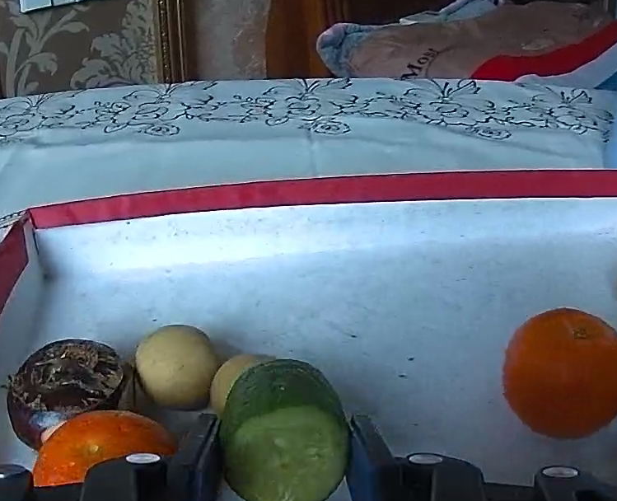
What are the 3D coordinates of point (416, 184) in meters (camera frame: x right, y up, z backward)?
(0.050, 0.031, -0.282)

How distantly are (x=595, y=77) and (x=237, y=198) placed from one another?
1275mm

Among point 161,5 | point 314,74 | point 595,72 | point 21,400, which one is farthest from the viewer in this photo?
point 595,72

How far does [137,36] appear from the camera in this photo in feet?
3.075

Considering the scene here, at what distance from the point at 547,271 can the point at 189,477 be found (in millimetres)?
215

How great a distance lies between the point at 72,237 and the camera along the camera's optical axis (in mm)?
257

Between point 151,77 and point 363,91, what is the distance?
0.571 metres

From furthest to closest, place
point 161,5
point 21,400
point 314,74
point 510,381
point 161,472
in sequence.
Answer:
point 314,74, point 161,5, point 510,381, point 21,400, point 161,472

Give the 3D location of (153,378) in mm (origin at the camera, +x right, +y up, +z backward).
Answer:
(-48, -40, -186)

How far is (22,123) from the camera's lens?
475mm

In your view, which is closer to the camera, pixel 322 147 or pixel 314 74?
pixel 322 147

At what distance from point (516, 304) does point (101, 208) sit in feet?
0.597

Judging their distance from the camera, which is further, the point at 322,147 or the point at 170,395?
the point at 322,147

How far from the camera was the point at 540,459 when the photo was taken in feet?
0.591

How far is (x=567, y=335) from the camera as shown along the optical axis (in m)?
0.184

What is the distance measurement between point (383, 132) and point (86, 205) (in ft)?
0.793

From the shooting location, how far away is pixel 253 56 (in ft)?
3.951

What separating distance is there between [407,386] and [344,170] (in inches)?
7.47

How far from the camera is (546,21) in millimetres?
1446

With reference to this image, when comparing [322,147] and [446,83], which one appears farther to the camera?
[446,83]

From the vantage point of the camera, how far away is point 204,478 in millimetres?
115

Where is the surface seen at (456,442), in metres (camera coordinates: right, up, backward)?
(0.048, -0.061, -0.188)

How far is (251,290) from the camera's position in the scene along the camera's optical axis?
0.850ft
